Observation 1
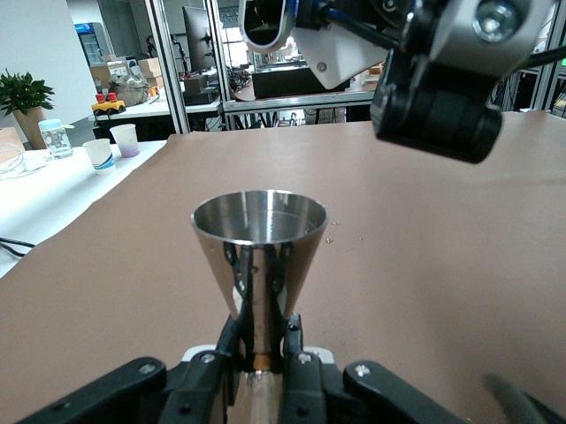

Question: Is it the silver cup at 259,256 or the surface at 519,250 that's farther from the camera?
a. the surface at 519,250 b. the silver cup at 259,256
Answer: a.

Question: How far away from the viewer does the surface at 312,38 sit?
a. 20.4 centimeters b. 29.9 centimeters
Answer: a.

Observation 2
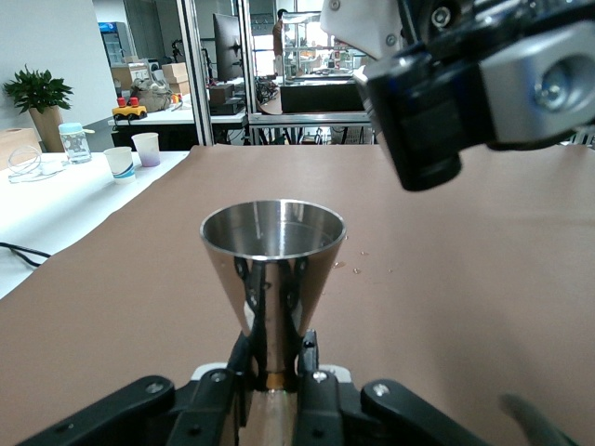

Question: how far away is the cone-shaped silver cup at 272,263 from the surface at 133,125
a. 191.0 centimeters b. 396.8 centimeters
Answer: a.

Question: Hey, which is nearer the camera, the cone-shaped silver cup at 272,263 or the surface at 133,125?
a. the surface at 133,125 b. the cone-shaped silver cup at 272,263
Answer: b.

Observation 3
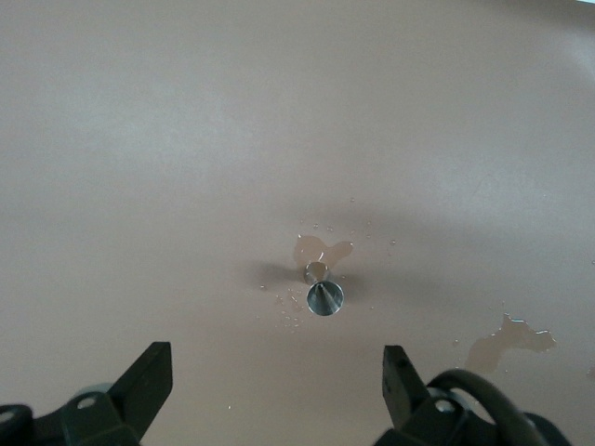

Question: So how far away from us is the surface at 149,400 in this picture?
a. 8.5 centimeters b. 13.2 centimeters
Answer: b.

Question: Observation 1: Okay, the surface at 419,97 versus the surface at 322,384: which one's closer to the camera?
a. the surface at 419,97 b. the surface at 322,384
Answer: b.

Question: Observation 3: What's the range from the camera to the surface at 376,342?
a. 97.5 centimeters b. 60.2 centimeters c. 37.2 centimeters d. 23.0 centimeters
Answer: b.

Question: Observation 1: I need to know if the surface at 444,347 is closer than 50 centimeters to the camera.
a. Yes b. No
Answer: a.

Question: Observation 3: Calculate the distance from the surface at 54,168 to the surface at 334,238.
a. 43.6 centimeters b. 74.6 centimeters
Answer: a.

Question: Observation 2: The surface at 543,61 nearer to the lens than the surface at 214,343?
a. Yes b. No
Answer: a.

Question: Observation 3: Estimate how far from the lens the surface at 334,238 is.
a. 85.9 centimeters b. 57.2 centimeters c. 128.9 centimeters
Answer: b.

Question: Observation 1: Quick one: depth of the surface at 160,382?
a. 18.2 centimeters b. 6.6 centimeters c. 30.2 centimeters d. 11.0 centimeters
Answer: d.

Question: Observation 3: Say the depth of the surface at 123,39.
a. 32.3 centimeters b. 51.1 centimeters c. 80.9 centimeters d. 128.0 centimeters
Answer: b.

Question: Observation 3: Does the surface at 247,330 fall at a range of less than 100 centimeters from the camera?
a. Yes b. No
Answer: a.

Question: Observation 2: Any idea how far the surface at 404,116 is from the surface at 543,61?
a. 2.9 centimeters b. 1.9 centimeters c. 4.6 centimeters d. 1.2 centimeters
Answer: c.

